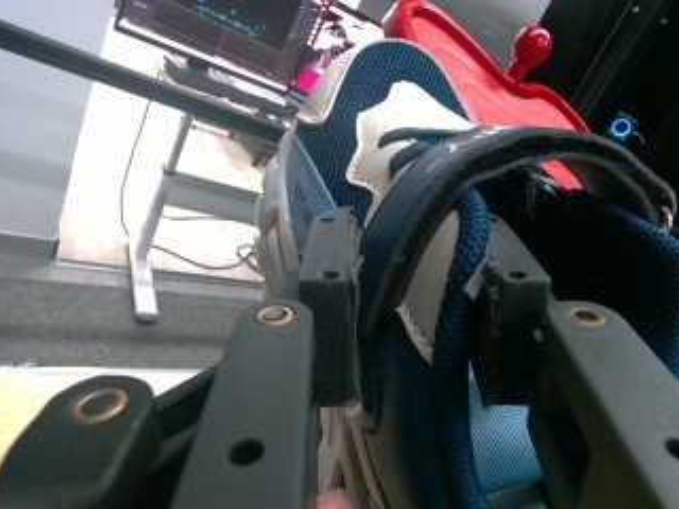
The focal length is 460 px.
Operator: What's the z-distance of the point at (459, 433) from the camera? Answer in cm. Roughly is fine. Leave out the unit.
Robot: 8
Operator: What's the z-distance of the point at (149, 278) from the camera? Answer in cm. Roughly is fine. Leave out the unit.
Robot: 171
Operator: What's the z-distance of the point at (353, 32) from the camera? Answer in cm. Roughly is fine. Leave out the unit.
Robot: 174
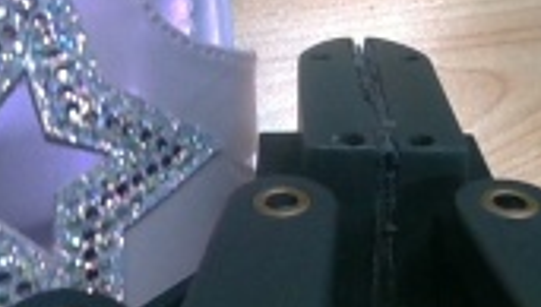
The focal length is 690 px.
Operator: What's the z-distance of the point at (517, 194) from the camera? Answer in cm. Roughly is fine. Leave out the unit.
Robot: 8
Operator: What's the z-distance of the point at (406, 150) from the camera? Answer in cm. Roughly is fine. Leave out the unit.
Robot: 8
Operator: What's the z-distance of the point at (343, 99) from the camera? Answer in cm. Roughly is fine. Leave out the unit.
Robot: 9
